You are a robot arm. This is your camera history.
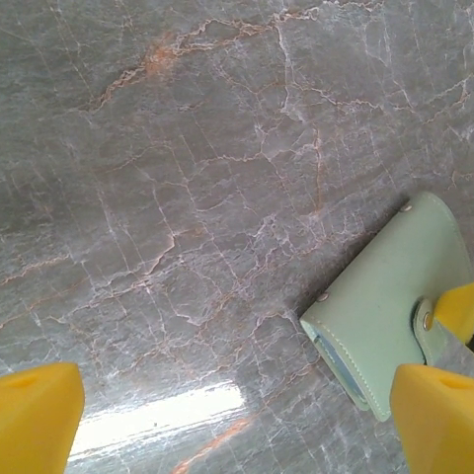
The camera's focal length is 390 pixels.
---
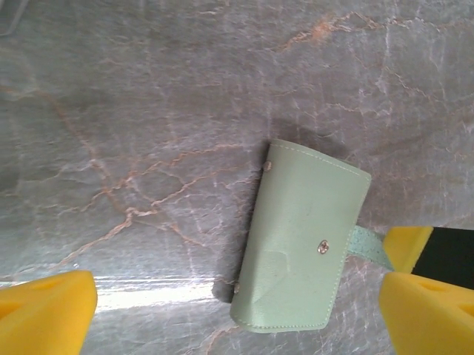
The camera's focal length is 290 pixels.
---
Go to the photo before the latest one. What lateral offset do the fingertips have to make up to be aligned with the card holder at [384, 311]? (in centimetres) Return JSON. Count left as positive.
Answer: {"left_cm": -7.4}
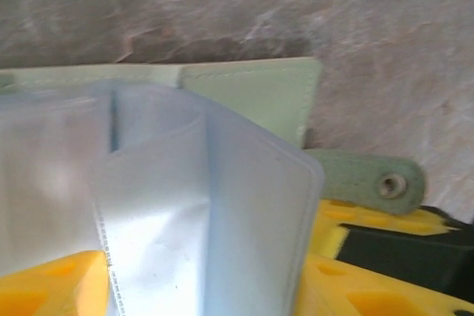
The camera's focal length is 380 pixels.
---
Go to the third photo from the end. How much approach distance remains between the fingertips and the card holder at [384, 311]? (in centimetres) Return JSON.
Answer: {"result_cm": 9.0}
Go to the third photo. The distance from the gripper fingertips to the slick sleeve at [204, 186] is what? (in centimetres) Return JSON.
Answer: {"result_cm": 2.2}
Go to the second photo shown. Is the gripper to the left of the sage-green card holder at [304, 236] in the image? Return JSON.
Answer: {"result": true}
